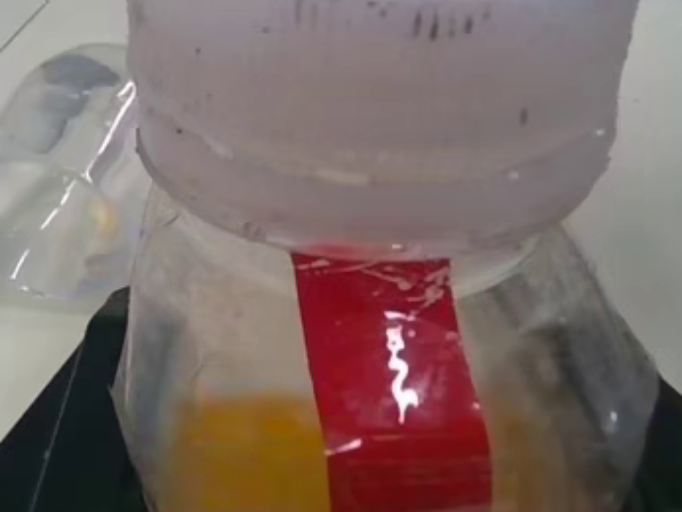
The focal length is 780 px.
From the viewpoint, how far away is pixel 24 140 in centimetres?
23.0

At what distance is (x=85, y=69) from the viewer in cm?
24.7

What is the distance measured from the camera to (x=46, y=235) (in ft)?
0.773

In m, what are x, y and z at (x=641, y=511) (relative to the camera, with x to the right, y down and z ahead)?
(0.023, 0.020, 0.063)

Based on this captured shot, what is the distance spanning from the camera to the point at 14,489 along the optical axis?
0.060 metres

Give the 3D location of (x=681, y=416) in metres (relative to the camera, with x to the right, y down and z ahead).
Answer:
(0.029, 0.014, 0.070)

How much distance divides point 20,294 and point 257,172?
8.74 inches

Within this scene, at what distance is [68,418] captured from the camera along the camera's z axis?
0.065 m

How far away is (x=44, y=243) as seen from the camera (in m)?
0.236

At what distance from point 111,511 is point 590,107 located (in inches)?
1.85

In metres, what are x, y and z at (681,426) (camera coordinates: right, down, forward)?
(0.029, 0.014, 0.069)

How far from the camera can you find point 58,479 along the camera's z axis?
0.196 ft

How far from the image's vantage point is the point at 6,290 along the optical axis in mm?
254

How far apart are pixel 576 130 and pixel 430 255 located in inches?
0.56

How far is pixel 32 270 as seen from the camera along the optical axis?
0.238 m
